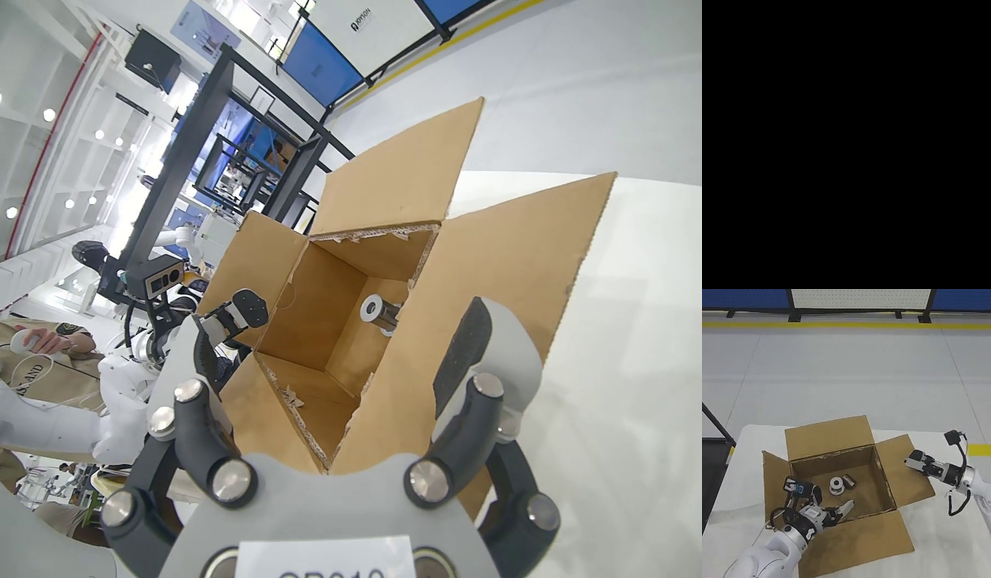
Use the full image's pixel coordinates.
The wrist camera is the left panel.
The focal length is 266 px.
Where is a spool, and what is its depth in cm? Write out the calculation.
Position in the image: (372, 310)
Endpoints: (373, 325), (386, 301)
Size in the image = √((386 − 373)² + (325 − 301)²) = 27 px
True size ≈ 4.0 cm
Distance = focal length × true size / size in the image = 266 × 4.0 / 27 = 39.4 cm
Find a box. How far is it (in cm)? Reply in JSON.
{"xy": [494, 264], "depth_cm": 14.5}
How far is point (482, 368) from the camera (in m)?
0.08
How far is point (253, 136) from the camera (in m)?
2.72
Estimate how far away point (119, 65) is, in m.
3.45
